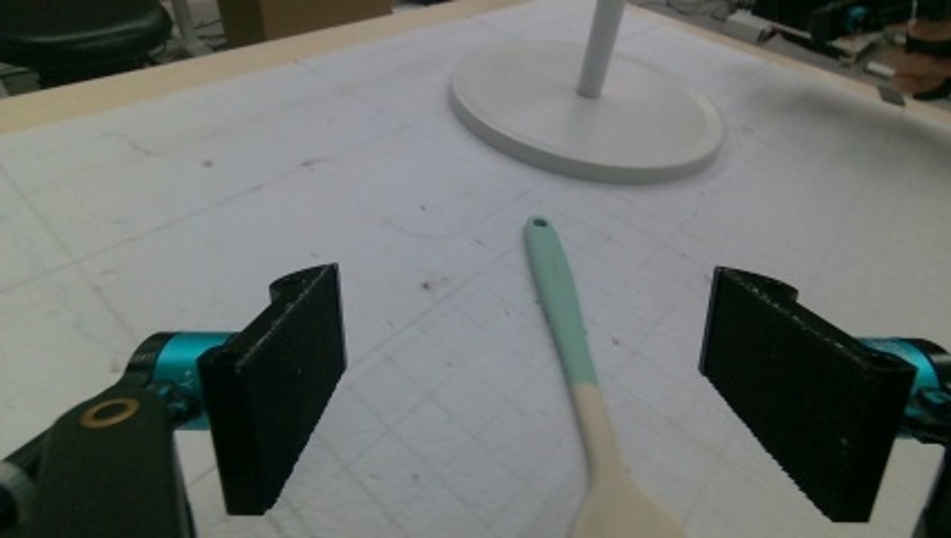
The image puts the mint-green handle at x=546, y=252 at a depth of 25cm.
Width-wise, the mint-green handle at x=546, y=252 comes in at 2cm.
